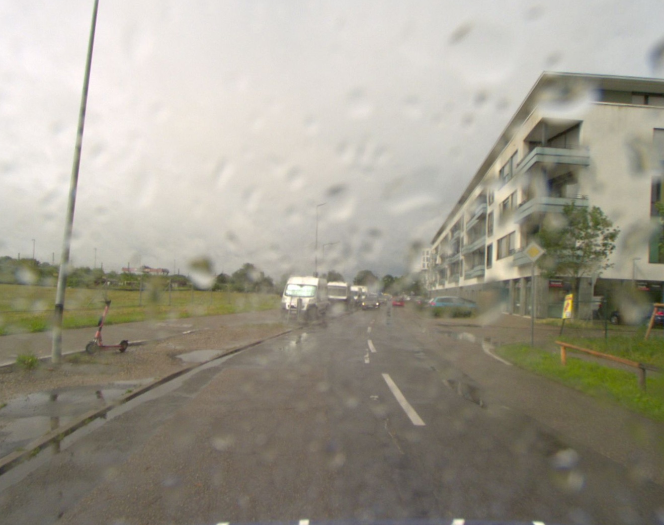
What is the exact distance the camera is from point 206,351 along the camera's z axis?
11898mm

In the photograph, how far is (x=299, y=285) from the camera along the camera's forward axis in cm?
2650

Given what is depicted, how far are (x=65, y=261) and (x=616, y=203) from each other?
122ft

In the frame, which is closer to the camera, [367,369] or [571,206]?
[367,369]

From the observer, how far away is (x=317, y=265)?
119 feet

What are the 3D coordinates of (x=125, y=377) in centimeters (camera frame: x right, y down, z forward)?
(-378, 211, 799)

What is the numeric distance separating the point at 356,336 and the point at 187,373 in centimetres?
852

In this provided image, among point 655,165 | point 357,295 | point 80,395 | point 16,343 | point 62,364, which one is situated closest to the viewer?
point 80,395

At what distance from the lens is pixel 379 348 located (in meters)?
13.3

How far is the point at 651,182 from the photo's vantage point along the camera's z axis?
116 feet

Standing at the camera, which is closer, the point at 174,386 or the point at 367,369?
the point at 174,386

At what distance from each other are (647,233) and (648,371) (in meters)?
29.3

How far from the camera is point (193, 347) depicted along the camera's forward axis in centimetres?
1249

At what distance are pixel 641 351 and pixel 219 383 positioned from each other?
11.8 meters

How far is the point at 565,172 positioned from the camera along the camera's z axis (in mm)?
36182

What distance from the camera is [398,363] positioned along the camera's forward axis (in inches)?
402

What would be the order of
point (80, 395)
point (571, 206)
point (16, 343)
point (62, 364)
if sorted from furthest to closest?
1. point (571, 206)
2. point (16, 343)
3. point (62, 364)
4. point (80, 395)

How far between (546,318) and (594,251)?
23.7 ft

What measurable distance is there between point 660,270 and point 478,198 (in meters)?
29.2

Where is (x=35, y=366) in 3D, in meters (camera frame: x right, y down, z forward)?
(-5.28, 1.85, 7.70)

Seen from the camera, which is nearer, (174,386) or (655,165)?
(174,386)

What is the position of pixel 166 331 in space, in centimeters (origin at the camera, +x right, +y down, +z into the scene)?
(-561, 236, 1495)

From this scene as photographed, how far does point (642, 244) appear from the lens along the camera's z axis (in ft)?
115
